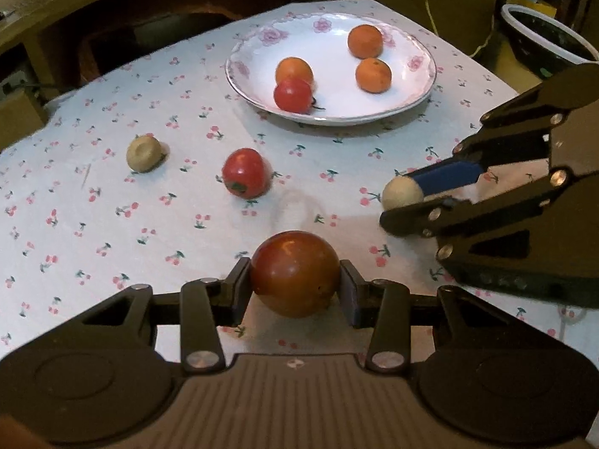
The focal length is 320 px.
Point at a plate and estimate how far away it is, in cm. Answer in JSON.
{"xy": [414, 97], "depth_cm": 21.6}
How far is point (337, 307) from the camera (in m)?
0.160
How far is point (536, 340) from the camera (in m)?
0.053
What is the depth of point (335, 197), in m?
0.203
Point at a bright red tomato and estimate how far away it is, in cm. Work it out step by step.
Location: (246, 173)
Endpoints: (229, 155), (263, 194)
Span in the image = √((263 − 229)² + (194 − 155)²) = 52 px
Physical span ≈ 3.3 cm
Distance from the camera = focal length × physical span ÷ span in the image = 320 × 3.3 ÷ 52 = 20.3 cm
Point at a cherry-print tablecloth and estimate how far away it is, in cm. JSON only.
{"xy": [80, 237], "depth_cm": 19.0}
